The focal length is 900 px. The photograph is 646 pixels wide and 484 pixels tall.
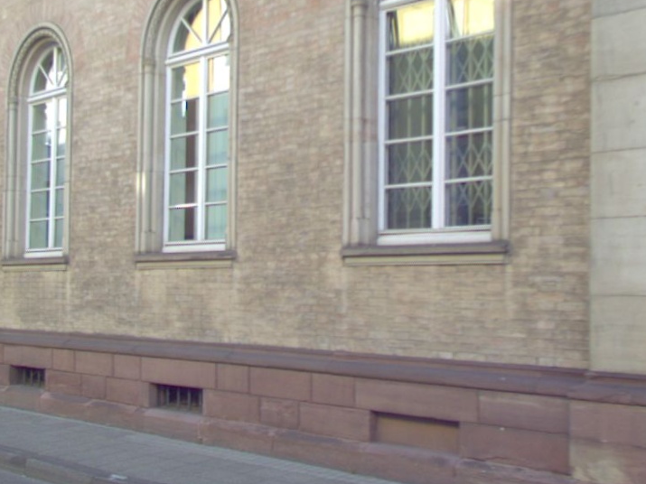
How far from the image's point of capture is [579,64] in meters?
6.29

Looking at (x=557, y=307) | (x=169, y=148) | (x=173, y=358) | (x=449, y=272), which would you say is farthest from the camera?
(x=169, y=148)

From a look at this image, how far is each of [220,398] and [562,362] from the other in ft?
11.1

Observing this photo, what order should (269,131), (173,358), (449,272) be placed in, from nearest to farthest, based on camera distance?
1. (449,272)
2. (269,131)
3. (173,358)

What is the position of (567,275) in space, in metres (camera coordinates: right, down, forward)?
(1.66, 0.23, 6.27)

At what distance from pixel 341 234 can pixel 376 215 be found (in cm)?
34

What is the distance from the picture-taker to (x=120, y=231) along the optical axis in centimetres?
966

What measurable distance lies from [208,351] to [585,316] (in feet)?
12.5

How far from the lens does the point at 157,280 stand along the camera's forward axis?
9.20m

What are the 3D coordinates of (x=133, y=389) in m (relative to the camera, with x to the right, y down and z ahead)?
(-1.99, 1.50, 9.28)

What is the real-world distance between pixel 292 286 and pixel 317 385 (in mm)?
917

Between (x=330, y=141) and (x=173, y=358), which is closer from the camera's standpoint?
(x=330, y=141)

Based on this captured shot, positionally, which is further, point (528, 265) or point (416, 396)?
point (416, 396)

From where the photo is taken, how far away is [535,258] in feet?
21.2

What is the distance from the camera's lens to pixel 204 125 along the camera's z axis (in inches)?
389

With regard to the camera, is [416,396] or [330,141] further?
[330,141]

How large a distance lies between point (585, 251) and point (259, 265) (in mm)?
3091

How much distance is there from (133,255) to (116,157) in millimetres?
1091

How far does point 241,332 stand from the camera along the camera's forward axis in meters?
8.33

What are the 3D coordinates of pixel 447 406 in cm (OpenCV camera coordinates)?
(92, 119, 675)

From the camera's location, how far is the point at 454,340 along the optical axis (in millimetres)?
6818

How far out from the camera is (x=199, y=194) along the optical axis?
388 inches

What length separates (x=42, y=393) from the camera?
10481 mm
